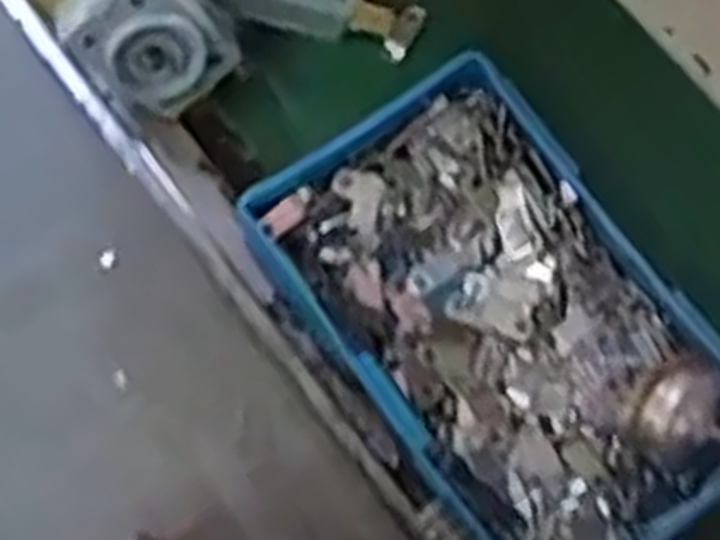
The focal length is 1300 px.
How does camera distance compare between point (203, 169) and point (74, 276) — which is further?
point (203, 169)

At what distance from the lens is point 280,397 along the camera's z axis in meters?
0.28

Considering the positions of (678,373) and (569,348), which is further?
(569,348)

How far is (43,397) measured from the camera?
0.28m

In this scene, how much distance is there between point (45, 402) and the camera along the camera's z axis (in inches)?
11.04

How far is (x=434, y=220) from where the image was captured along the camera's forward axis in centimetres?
31.2

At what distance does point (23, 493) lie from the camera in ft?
0.91

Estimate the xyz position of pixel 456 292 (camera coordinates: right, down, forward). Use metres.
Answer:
(0.023, 0.005, 0.310)

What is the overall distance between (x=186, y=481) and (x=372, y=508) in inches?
1.52

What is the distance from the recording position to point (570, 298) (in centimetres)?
30.7

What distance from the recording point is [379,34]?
331mm

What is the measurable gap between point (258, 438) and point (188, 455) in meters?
0.01

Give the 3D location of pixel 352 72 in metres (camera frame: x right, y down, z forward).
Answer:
(-0.002, -0.052, 0.339)

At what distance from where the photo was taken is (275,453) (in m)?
0.28

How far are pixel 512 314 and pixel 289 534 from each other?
0.08 m

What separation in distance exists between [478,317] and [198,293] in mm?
66

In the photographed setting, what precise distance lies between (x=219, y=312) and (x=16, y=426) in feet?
0.16

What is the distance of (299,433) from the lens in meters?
0.28

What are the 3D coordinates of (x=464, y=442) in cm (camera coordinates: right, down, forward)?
(2.4, 3.9, 29.9)

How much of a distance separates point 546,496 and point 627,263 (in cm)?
5.5

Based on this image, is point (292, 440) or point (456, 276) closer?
point (292, 440)
